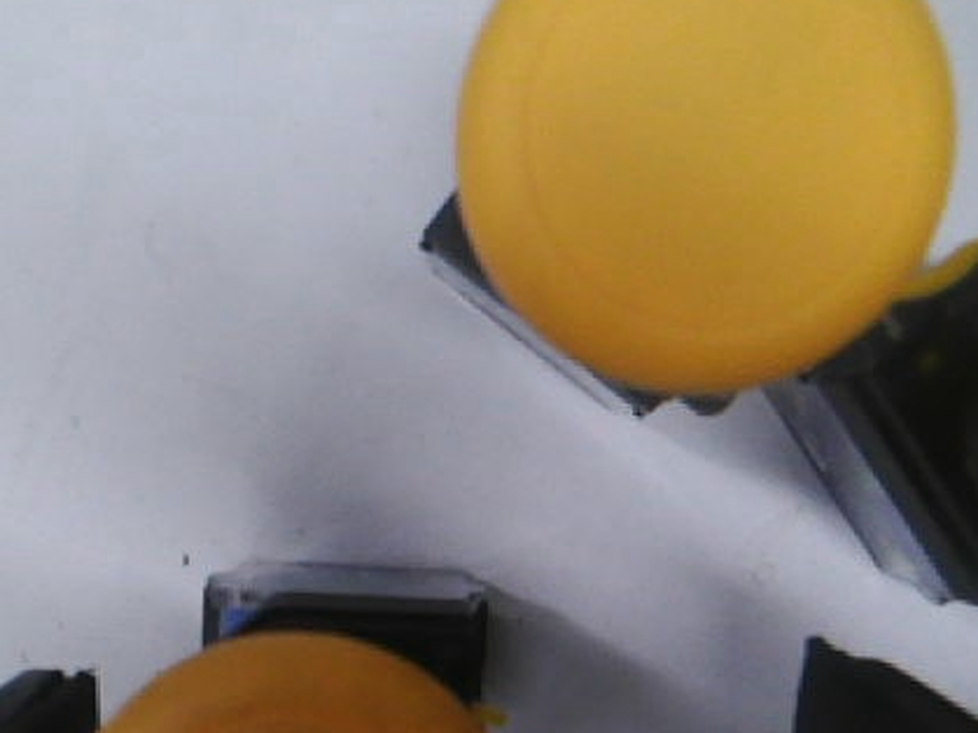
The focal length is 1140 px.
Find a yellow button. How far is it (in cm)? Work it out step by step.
Location: (706, 152)
Edge pixels: (460, 180), (948, 180)
Size in the image = 948 - 460 = 488 px
Real size ≈ 3.7 cm
Depth = focal length · real size / size in the image = 1140 · 3.7 / 488 = 8.6 cm
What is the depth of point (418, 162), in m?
0.16
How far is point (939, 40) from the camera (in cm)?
8.7
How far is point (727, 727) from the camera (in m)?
0.17
